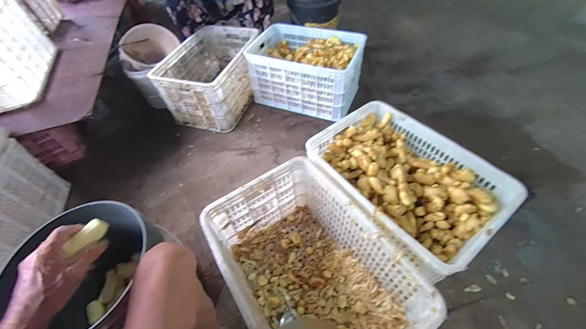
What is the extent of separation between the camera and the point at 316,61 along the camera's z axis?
127.9 centimetres

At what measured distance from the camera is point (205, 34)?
1.469m

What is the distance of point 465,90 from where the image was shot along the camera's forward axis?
1416 mm

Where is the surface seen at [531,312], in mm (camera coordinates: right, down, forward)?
(706, 439, 752)

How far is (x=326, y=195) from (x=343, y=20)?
5.729 ft

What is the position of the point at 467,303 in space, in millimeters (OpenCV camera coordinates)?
(529, 421, 768)

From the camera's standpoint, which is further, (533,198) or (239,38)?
(239,38)

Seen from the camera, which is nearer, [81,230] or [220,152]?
[81,230]

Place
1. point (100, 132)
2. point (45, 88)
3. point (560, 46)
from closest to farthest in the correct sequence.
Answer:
point (45, 88)
point (100, 132)
point (560, 46)

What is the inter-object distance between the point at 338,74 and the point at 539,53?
4.774ft

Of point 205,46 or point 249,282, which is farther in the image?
point 205,46

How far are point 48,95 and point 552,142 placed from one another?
2.235 m

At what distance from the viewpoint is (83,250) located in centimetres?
39.2

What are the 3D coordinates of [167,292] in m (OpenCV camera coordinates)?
(-0.201, 0.206, 0.406)

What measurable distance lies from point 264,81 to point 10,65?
1.024 m

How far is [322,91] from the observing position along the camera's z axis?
121.5 centimetres

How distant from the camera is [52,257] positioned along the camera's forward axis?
1.189 ft

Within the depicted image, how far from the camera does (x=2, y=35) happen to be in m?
1.016

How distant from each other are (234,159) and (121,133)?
73.2cm

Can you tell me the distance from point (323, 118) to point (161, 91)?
808 millimetres

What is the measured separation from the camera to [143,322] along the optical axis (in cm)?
38.5

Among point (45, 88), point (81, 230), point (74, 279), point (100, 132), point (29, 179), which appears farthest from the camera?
point (100, 132)

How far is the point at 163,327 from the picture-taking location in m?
0.393
